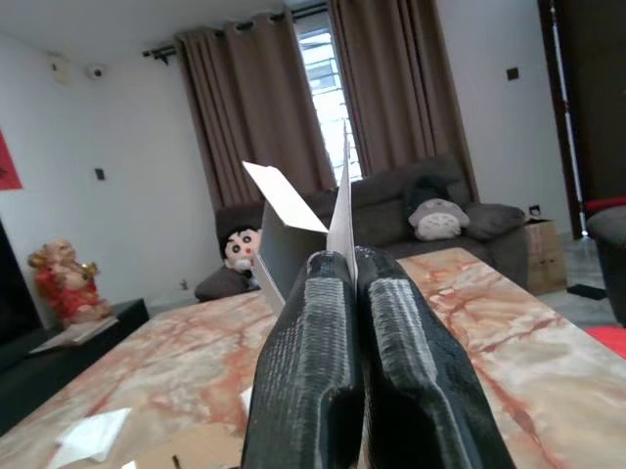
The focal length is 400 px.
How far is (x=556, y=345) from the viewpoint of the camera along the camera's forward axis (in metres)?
0.495

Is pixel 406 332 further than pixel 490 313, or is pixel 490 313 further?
pixel 490 313

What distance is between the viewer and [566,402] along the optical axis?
15.61 inches

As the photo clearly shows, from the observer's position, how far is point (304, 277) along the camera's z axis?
0.252 feet

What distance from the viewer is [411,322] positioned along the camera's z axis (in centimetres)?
6.4

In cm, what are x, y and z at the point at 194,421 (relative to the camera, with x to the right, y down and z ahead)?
(-16.0, 25.2, 52.9)

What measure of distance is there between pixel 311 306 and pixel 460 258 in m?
0.937

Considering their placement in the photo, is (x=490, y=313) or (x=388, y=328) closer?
(x=388, y=328)

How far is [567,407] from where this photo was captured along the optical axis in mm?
388

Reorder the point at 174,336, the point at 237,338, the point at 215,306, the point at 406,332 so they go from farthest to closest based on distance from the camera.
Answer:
the point at 215,306
the point at 174,336
the point at 237,338
the point at 406,332

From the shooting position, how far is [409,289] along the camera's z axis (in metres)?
0.072

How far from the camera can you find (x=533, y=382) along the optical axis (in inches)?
17.19

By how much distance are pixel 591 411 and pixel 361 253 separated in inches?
16.37

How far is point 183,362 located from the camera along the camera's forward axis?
73.9 cm

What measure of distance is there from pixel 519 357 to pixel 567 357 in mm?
51

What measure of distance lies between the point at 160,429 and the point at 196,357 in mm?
223

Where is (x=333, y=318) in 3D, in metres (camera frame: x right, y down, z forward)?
(0.003, 0.014, 0.065)

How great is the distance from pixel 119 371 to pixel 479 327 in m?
0.669

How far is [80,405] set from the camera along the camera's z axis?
0.676m

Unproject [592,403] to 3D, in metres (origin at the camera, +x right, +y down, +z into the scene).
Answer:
(0.275, 0.167, 0.387)

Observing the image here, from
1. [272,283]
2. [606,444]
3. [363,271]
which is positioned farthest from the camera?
[606,444]

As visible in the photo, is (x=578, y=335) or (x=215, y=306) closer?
(x=578, y=335)

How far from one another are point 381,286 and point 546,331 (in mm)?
565
